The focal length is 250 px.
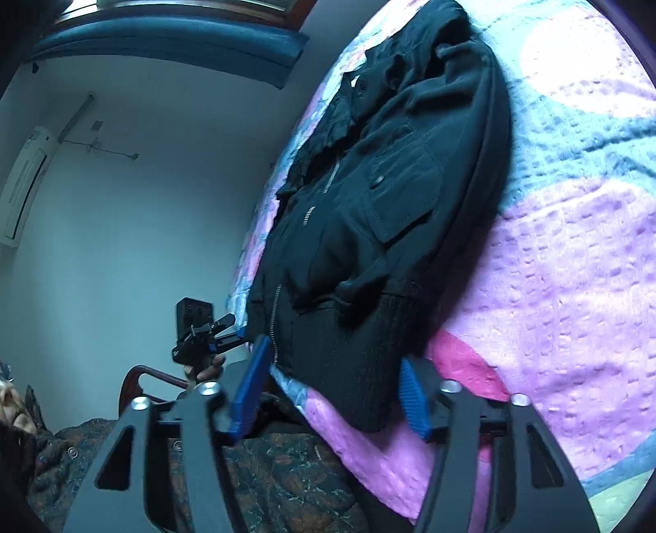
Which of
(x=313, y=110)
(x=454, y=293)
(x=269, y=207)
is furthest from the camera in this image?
(x=269, y=207)

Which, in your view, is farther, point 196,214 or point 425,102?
point 196,214

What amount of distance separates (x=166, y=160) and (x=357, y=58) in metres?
1.196

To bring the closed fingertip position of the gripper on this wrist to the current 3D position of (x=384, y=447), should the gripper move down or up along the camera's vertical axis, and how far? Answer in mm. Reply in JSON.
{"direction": "down", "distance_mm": 79}

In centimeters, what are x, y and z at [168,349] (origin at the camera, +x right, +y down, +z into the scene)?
(-83.8, 39.5, 106.8)

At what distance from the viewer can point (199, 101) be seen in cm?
102.4

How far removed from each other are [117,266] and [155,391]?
687mm

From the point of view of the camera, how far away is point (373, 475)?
13.2 centimetres

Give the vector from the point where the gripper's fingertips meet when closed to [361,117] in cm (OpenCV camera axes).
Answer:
(3.8, -22.9, 13.7)

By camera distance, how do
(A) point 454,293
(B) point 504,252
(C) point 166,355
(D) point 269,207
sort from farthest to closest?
1. (C) point 166,355
2. (D) point 269,207
3. (A) point 454,293
4. (B) point 504,252

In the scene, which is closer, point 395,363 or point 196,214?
point 395,363

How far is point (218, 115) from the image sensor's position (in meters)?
1.144

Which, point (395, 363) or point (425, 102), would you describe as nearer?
point (395, 363)

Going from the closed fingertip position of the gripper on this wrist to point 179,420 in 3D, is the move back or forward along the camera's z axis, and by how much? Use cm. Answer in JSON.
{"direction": "back", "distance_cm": 6.9}

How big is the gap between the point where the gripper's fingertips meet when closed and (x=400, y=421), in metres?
0.071

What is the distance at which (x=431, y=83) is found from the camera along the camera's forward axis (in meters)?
0.150

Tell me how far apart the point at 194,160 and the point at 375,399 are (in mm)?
1516

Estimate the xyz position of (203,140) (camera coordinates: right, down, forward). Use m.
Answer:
(-0.755, -0.798, 1.214)

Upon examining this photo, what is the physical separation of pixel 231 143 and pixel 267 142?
221mm

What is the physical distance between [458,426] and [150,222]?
1439mm

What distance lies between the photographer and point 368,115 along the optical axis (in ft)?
0.844

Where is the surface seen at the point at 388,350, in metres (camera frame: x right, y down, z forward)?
(0.030, 0.039, 0.120)

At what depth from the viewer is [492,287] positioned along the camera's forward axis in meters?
0.107

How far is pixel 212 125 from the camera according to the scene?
123.4 cm

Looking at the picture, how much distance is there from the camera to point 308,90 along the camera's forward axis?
0.932 meters

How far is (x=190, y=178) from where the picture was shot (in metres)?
1.178

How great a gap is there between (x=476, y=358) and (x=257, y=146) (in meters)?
1.623
